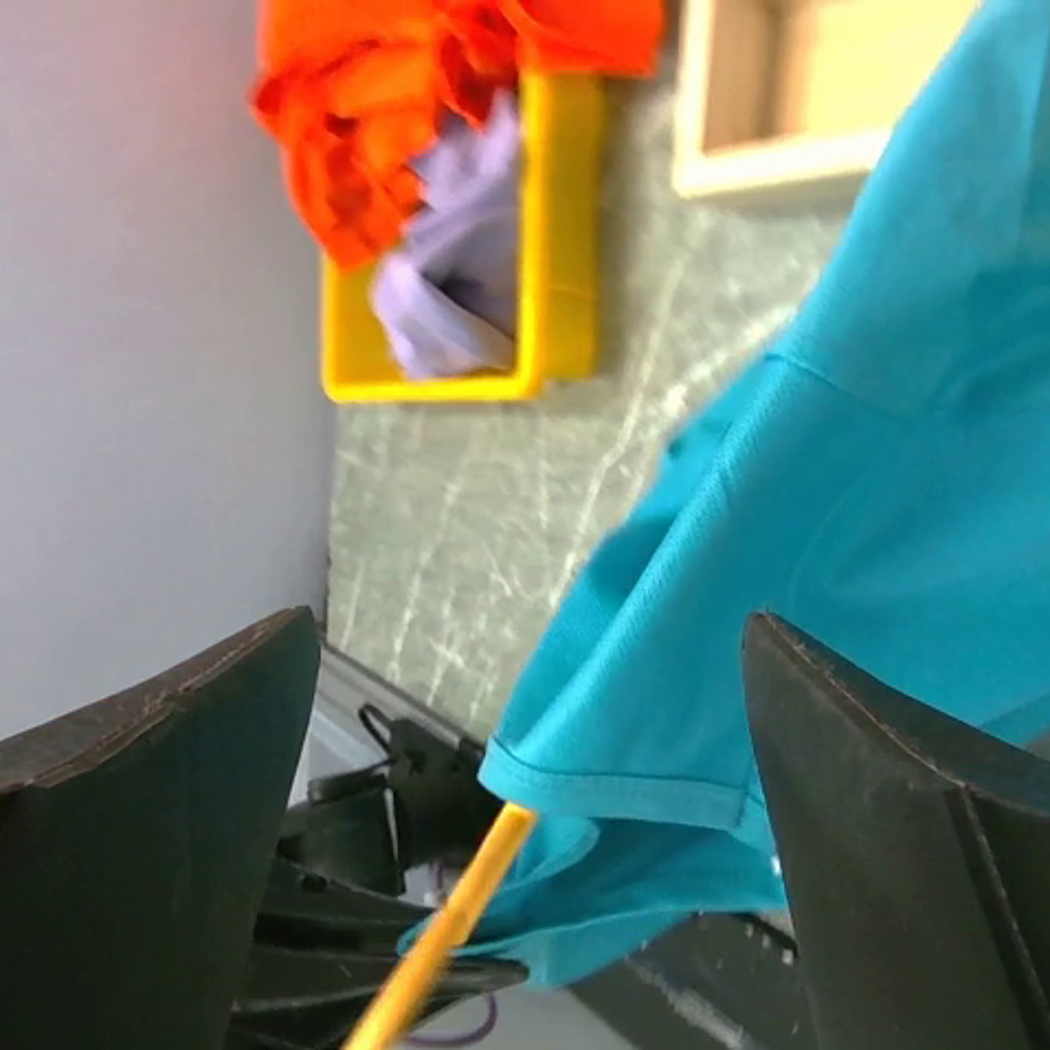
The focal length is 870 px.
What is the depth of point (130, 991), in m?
0.085
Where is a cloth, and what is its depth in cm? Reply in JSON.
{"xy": [447, 286], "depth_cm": 50.6}
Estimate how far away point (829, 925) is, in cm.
10.1
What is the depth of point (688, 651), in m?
0.224
